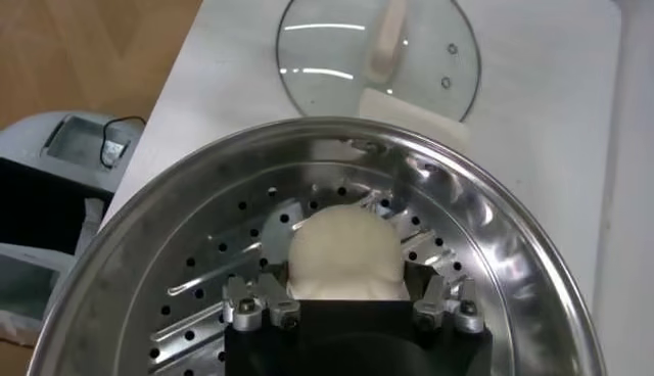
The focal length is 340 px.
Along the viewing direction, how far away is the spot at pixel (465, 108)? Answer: roughly 445mm
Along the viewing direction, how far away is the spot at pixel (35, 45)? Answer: roughly 1159mm
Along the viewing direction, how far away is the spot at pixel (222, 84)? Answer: roughly 429mm
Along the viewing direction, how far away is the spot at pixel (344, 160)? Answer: roughly 254mm
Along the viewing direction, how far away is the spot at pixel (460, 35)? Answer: roughly 471mm
